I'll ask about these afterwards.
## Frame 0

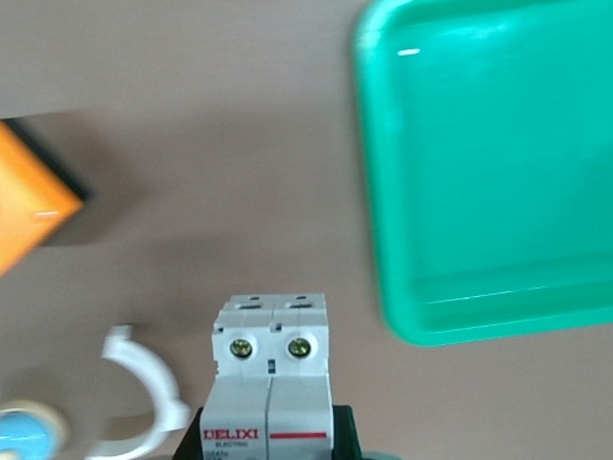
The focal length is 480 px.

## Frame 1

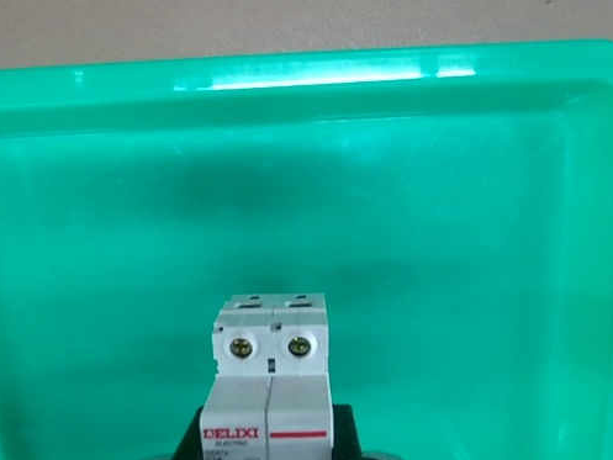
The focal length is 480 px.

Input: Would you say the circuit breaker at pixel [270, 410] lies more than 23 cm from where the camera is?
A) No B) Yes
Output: A)
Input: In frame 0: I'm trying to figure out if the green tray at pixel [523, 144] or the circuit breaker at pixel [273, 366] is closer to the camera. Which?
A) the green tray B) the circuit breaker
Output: B)
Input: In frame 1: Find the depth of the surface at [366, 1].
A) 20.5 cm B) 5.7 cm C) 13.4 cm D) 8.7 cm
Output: A)
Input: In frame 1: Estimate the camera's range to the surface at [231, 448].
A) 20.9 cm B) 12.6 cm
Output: B)
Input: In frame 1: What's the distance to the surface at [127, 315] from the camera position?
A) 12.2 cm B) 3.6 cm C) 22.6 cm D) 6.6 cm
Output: C)
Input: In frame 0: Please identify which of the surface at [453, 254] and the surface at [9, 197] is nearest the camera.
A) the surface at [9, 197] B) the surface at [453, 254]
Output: A)
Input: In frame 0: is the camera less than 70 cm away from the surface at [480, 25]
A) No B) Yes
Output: B)
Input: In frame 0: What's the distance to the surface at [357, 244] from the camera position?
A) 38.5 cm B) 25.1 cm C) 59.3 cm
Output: A)
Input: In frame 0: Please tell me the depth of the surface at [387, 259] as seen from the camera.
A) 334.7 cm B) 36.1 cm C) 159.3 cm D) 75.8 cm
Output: B)
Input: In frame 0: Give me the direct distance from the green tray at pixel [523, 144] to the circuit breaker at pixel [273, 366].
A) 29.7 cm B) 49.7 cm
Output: A)
